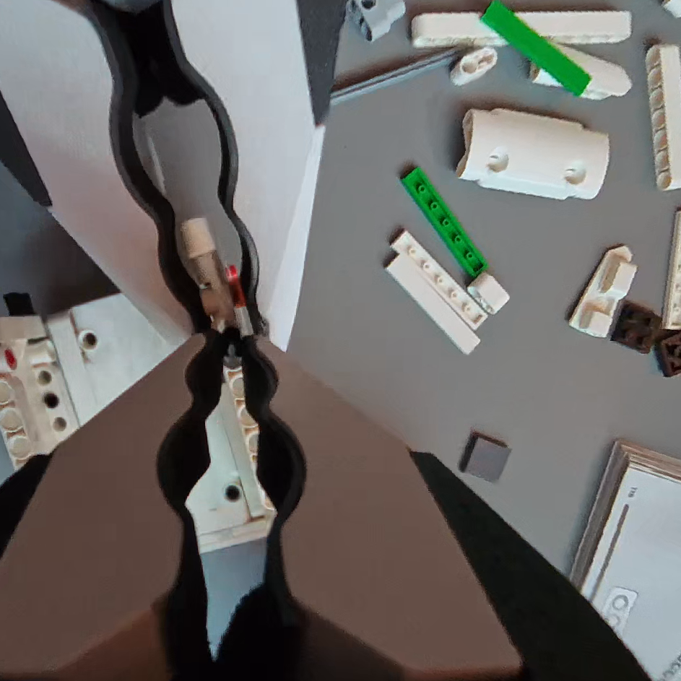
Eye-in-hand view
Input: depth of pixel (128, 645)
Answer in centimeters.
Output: approximately 6.0 centimeters
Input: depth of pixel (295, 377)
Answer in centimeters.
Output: approximately 11.5 centimeters
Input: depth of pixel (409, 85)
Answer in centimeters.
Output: approximately 24.4 centimeters
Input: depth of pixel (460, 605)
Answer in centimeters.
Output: approximately 7.1 centimeters
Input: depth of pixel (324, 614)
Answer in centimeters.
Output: approximately 6.7 centimeters
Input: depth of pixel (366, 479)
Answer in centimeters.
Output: approximately 9.0 centimeters
